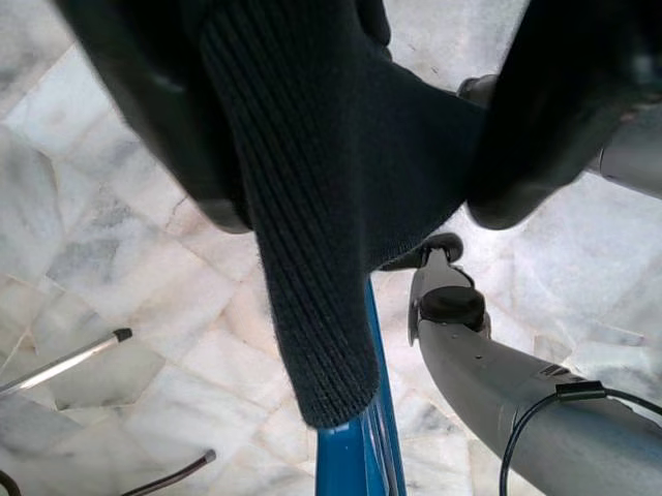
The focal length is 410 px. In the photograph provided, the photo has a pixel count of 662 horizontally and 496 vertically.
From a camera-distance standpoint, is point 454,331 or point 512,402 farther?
point 454,331

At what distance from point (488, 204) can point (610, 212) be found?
34.24 inches

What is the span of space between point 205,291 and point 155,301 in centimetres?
11.3

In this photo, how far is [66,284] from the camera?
0.884 m

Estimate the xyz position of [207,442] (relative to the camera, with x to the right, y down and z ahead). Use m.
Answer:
(-0.307, 0.470, 1.029)

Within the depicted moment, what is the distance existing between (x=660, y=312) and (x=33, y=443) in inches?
58.75

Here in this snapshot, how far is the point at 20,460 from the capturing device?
40.83 inches

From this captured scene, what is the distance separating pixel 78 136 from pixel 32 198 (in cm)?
16.7

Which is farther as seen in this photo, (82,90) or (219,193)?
(82,90)

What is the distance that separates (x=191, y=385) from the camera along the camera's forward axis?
963 millimetres

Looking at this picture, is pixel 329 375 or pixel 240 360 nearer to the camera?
pixel 329 375

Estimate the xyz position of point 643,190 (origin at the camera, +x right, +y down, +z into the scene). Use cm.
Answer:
(23.5, -4.9, 30.4)

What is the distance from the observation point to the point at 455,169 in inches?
3.84

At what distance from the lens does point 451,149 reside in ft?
0.318

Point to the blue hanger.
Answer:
(358,465)

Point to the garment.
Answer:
(331, 206)

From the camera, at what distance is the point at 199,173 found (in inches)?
2.78

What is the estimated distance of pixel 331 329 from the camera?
0.213ft

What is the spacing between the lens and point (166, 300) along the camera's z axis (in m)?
0.890
